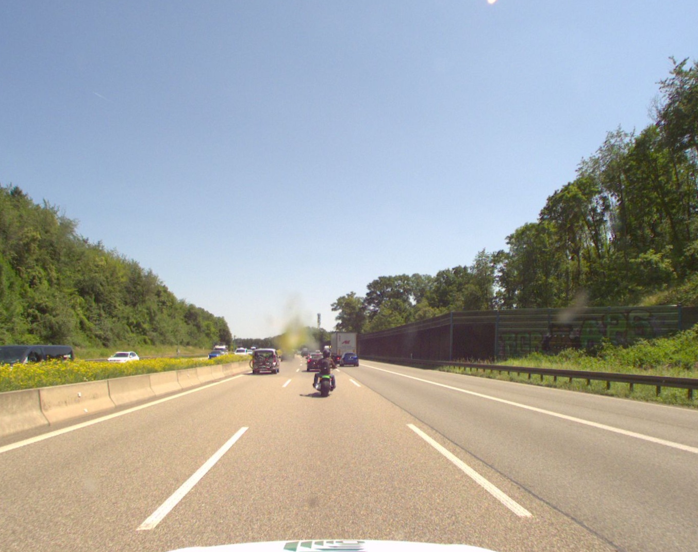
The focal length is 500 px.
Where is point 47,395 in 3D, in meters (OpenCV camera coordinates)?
(-6.72, 2.61, 10.40)

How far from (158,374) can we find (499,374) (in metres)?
17.7

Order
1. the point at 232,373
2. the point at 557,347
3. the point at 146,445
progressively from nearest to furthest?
the point at 146,445
the point at 232,373
the point at 557,347

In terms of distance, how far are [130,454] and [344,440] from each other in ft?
11.3

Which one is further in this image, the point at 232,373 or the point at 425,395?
the point at 232,373

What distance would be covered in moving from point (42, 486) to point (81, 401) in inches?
288

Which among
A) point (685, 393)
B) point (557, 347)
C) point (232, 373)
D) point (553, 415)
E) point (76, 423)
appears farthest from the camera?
point (557, 347)

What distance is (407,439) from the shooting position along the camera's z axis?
27.3ft

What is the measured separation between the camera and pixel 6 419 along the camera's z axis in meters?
8.84

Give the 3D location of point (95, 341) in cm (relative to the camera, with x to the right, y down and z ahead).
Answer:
(-3832, 965, 7204)

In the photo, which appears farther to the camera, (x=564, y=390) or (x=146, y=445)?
(x=564, y=390)

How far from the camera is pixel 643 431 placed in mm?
9295

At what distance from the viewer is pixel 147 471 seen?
5979 mm

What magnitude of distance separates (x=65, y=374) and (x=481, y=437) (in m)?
10.1

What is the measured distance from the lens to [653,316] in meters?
34.0

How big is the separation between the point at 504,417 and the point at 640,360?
22426mm

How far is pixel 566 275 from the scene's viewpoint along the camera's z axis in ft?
273

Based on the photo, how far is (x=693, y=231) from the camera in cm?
6248

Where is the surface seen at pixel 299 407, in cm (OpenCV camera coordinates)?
(-141, 362, 1343)

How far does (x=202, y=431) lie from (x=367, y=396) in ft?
26.7

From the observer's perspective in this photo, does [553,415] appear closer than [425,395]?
Yes

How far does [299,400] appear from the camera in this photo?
15416 millimetres

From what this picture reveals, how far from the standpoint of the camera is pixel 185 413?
12.1m
